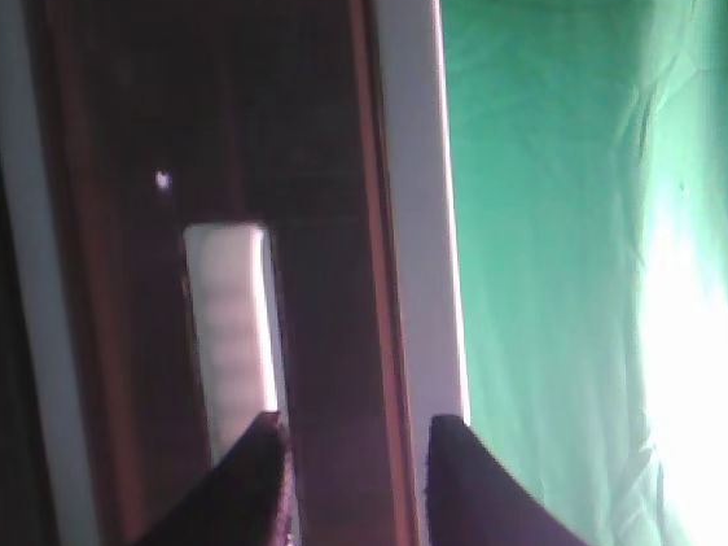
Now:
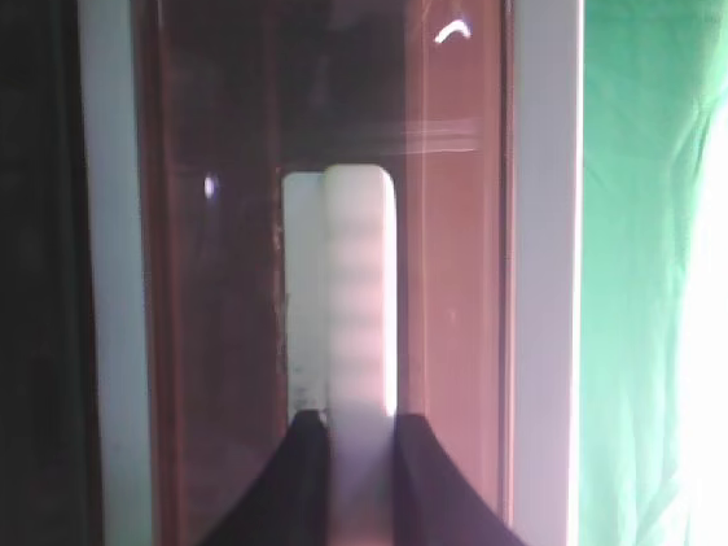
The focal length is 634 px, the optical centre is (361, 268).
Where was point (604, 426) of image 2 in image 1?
[570, 403]
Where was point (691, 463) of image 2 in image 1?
[657, 434]
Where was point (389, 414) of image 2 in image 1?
moved
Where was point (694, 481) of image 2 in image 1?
[662, 451]
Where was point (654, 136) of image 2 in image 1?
[597, 121]
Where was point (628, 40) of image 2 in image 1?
[565, 29]
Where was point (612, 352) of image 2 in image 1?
[572, 332]
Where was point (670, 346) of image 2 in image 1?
[628, 323]
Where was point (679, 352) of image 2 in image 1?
[637, 328]
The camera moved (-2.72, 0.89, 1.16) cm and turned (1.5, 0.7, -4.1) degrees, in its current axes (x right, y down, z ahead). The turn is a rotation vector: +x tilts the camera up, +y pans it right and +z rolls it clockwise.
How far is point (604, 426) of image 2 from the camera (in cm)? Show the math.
Same point in image 1: (570, 403)
Lens distortion: small
Without the rotation = (570, 403) rotated by (-1.5, -0.7, 4.1) degrees = (552, 434)
Disparity in x = 552 − 604 = -52 px
Pixels from centre = 552 − 361 = 191 px
Depth = (focal length × move right − pixels from centre × move ahead) / disparity = (634 × (-2.72) − 191 × 1.16) / (-52) = (-1724.48 − 221.56) / (-52) = -1946.04 / (-52) = 37.4 cm
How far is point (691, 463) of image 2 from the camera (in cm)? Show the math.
Same point in image 1: (657, 434)
Lens distortion: small
Without the rotation = (657, 434) rotated by (-1.5, -0.7, 4.1) degrees = (637, 471)
Disparity in x = 637 − 691 = -54 px
Pixels from centre = 637 − 361 = 276 px
Depth = (focal length × move right − pixels from centre × move ahead) / disparity = (634 × (-2.72) − 276 × 1.16) / (-54) = (-1724.48 − 320.16) / (-54) = -2044.64 / (-54) = 37.9 cm
